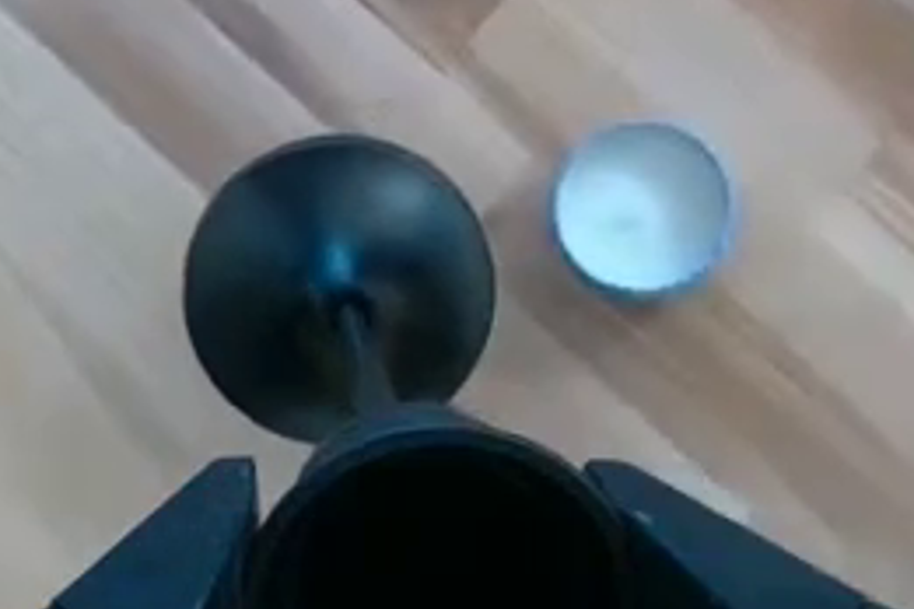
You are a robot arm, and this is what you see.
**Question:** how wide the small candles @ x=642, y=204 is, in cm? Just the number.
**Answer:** 6.0

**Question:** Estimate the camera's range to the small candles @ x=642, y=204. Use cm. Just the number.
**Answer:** 39.2

